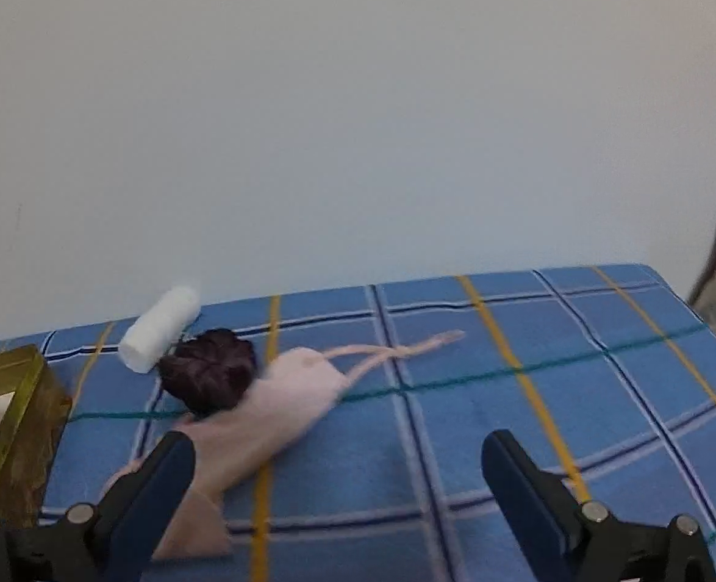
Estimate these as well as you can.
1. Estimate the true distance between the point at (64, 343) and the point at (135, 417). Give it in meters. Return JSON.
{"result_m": 0.15}
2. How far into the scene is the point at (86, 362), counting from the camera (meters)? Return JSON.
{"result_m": 0.24}
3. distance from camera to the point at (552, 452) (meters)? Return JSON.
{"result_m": 0.17}
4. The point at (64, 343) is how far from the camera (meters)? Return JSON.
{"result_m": 0.27}
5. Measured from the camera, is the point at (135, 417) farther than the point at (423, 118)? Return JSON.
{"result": false}
